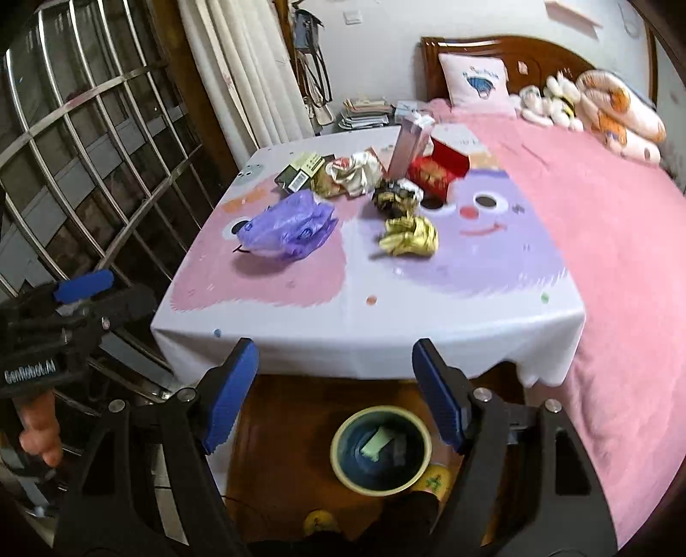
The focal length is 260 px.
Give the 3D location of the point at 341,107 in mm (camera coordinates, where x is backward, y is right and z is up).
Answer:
(-1554, 22, 1117)

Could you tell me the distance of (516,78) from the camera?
3.595ft

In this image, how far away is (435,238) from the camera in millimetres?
400

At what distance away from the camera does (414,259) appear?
41.7 centimetres

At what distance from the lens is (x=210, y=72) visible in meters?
0.71

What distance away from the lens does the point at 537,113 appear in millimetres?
1080

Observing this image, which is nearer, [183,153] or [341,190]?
[341,190]

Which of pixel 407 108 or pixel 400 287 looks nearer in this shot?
pixel 400 287

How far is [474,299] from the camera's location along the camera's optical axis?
0.34 m

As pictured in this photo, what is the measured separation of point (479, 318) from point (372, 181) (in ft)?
1.16

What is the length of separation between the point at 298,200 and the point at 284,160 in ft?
1.44

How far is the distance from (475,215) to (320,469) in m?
0.97

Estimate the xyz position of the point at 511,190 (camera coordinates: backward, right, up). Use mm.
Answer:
(-480, 389, 182)

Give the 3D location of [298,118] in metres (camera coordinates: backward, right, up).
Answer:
(-1.119, -0.192, 0.743)

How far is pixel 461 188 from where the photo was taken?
510 millimetres

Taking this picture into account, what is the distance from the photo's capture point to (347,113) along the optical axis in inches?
56.57

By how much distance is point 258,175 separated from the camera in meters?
0.76

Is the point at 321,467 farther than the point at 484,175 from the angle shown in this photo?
Yes

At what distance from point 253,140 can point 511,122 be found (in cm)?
139.4

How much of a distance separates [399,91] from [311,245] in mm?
1591

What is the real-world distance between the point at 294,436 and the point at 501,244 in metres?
0.97

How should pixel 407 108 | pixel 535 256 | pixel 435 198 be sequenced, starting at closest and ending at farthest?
pixel 535 256 < pixel 435 198 < pixel 407 108

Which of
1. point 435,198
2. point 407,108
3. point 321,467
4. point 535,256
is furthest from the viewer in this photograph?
point 407,108
